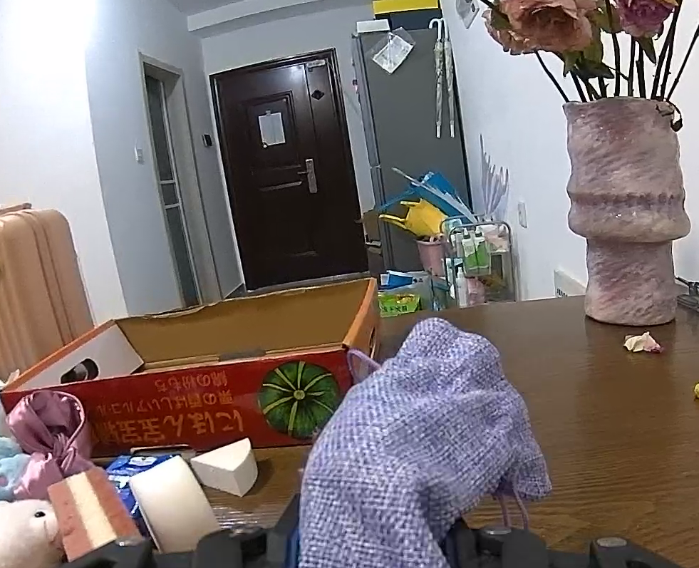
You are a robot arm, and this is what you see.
Please report the distance between the lens and point (668,303).
A: 95 centimeters B: 182 centimeters C: 26 centimeters D: 50 centimeters
D
Between point (658,480) and point (120,173), how much farther out is the latter?
A: 515 centimeters B: 991 centimeters C: 1907 centimeters D: 268 centimeters
D
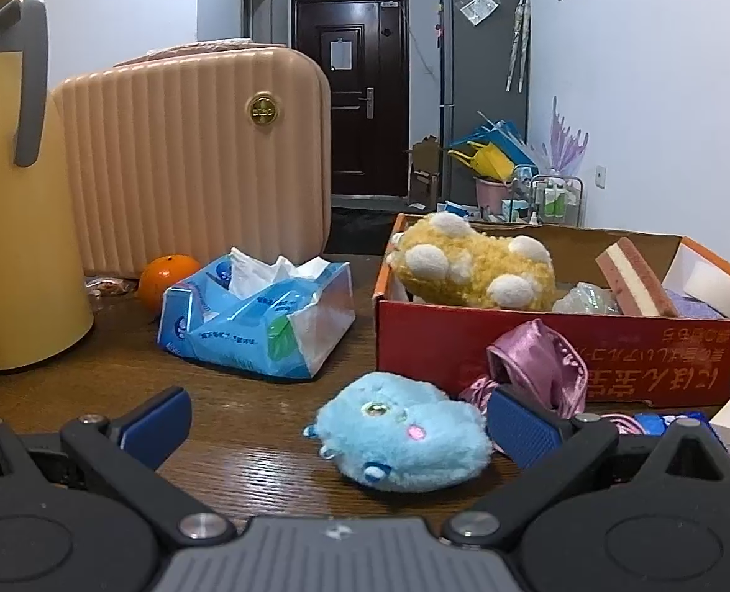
Please report the distance between the lens and point (622,243).
A: 33 centimeters B: 13 centimeters C: 20 centimeters D: 8 centimeters
A
Between point (282,68) and point (132,0), how much farther out is the latter?
A: 104 centimeters B: 62 centimeters C: 295 centimeters D: 175 centimeters
D
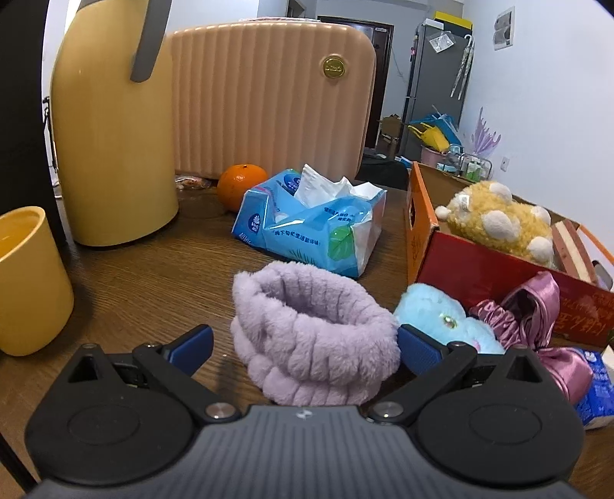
Please report the distance between the lens and point (155,248).
A: 25 centimeters B: 39 centimeters
A
